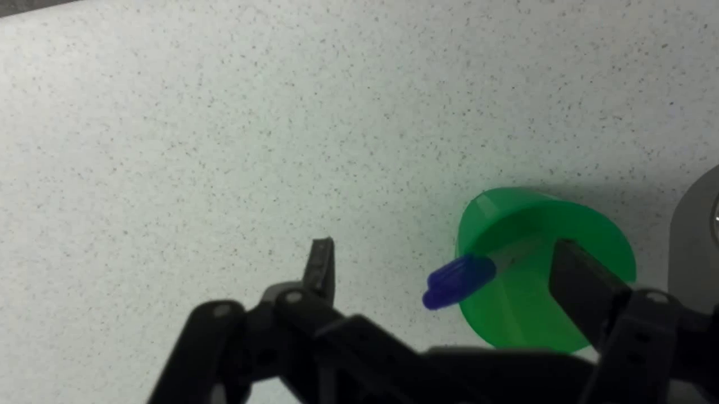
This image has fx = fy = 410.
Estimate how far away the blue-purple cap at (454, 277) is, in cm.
16.2
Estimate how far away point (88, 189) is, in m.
0.279
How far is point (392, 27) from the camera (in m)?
0.235
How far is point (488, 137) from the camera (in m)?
0.247
